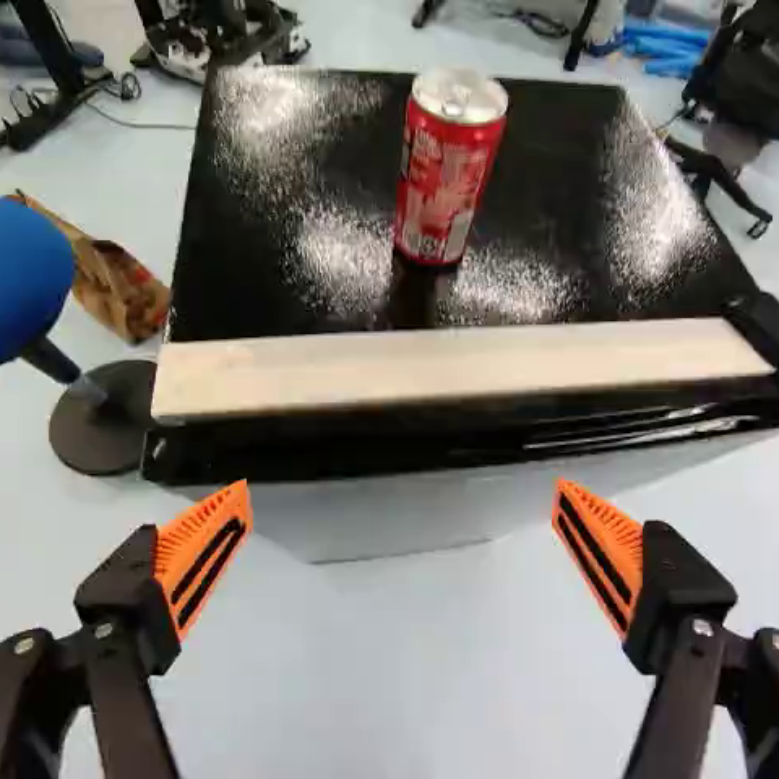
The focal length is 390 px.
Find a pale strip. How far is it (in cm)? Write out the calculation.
Pixel: (447, 369)
Opposite edges: (156, 383), (758, 355)
Size in the image = √((758 - 156)² + (383 - 355)²) = 603 px
Real size ≈ 42.4 cm
Distance from the camera = focal length · real size / size in the image = 390 · 42.4 / 603 = 27.4 cm
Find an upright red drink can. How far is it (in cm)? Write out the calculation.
Pixel: (450, 167)
Opposite edges: (401, 161), (489, 173)
Size in the image = √((489 - 401)² + (173 - 161)²) = 89 px
Real size ≈ 5.7 cm
Distance from the camera = focal length · real size / size in the image = 390 · 5.7 / 89 = 25.0 cm
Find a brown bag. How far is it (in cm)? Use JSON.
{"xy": [107, 279], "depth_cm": 92.9}
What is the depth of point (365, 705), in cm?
82.2
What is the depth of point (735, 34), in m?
1.258
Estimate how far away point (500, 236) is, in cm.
32.2
